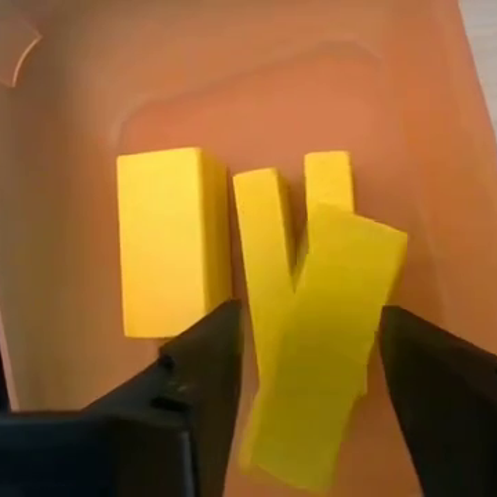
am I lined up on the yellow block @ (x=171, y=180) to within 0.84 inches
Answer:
no
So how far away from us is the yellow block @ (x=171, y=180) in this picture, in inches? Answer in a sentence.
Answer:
The depth at the yellow block @ (x=171, y=180) is 6 inches.
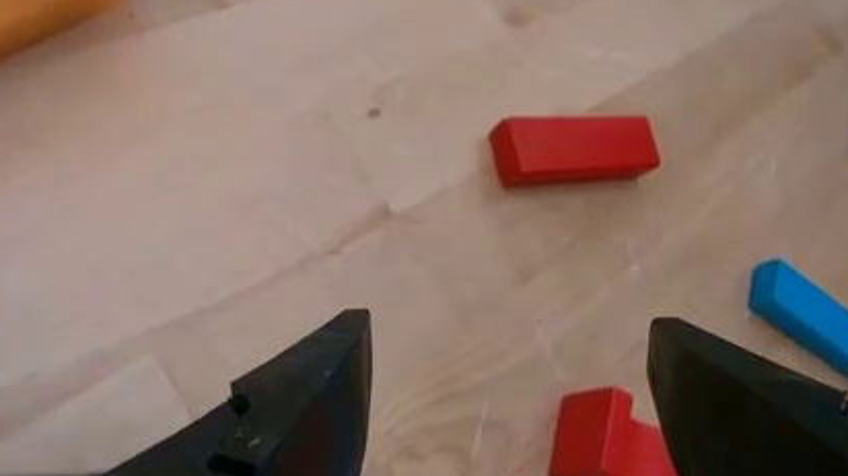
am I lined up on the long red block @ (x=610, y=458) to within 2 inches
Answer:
no
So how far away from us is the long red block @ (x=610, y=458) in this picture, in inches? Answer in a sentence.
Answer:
The depth at the long red block @ (x=610, y=458) is 9 inches.
